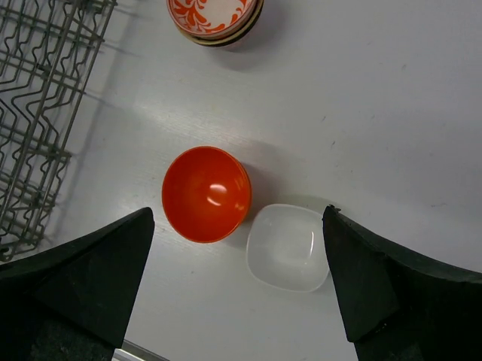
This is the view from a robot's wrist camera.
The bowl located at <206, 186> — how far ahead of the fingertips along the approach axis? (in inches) 6.2 in
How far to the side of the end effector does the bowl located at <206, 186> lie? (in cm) Left by 4.8 cm
